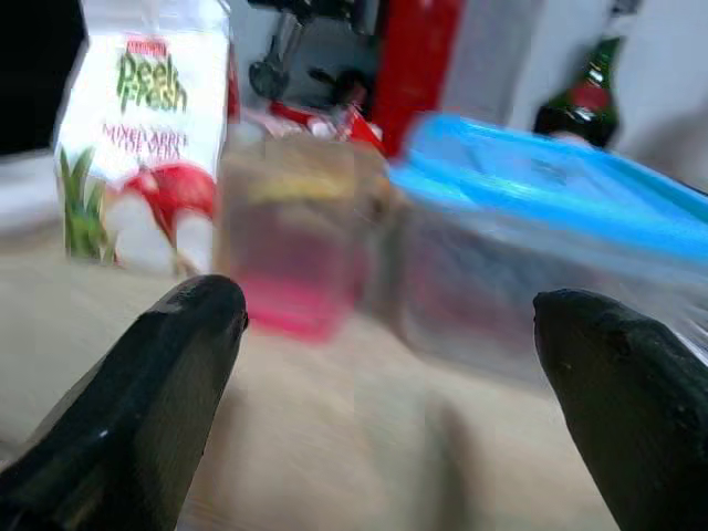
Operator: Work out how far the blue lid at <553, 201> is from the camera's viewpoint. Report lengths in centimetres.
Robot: 15.0 cm
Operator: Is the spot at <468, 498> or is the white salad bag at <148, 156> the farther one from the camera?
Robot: the white salad bag at <148, 156>
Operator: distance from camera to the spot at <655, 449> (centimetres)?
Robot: 6.2 cm
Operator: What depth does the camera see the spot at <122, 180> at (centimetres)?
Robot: 19.3 cm
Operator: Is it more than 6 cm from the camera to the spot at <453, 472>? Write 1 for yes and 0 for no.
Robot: 1
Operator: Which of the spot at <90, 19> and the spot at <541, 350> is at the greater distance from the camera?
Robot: the spot at <90, 19>
